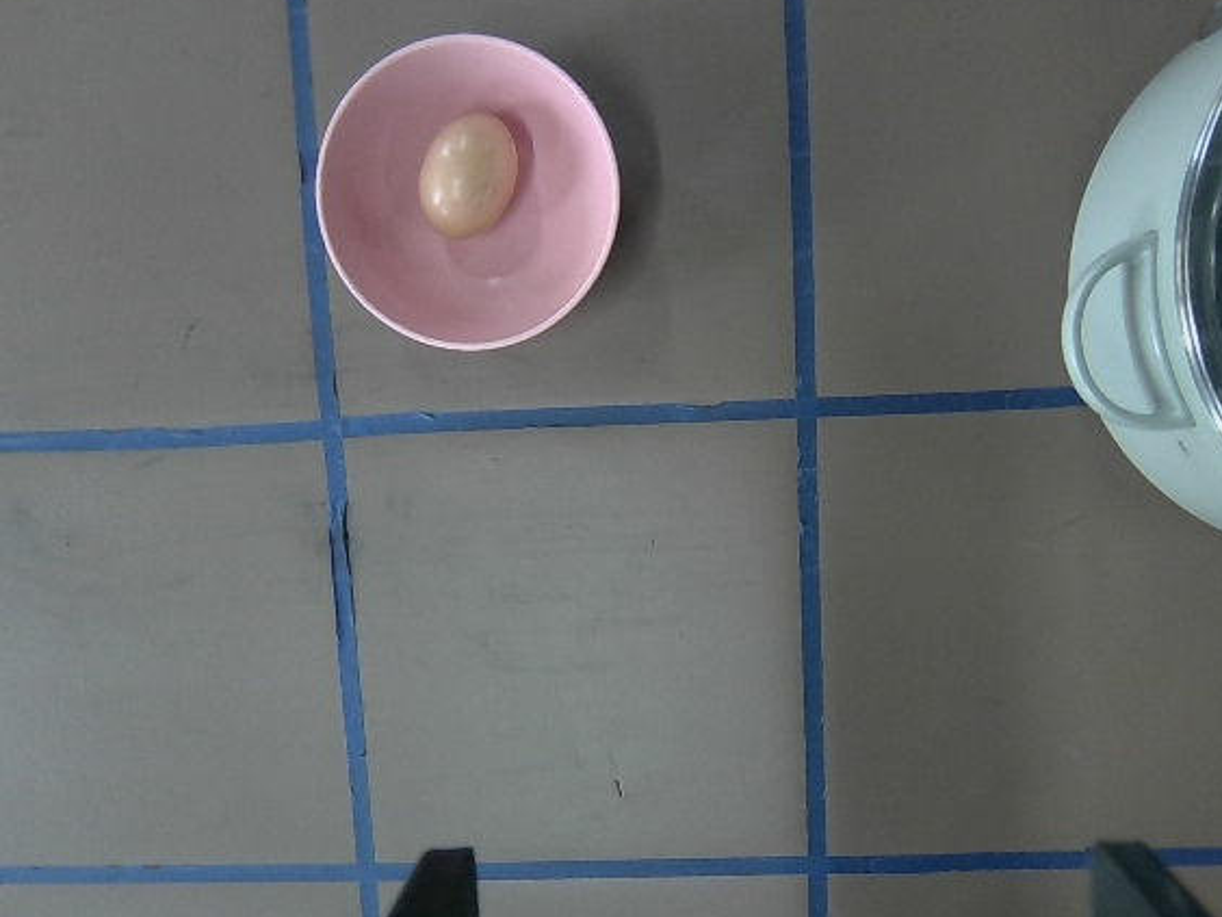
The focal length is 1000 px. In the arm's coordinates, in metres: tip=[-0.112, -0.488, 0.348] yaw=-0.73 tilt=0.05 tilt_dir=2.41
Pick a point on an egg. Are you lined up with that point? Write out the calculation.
Egg: at (469, 170)
Spot straight below the gripper: (762, 549)
Gap right in the picture ≈ -0.133 m
Gap up in the picture ≈ 0.180 m
Picture right, in the arm's axes = (cos(yaw), sin(yaw)) = (cos(-0.73), sin(-0.73)) = (0.745, -0.667)
Picture up, in the arm's axes = (-sin(yaw), cos(yaw)) = (0.667, 0.745)
Move = gap right × picture right + gap up × picture up = -0.133 × (0.745, -0.667) + 0.180 × (0.667, 0.745) = (0.021, 0.223) m
Goal = tip + move = (-0.112, -0.488) + (0.021, 0.223) = (-0.091, -0.265) m
Distance to move = √(0.021² + 0.223²) = 0.224 m
Lined up (within 0.02 m)? 0.224 ≥ 0.02, so no
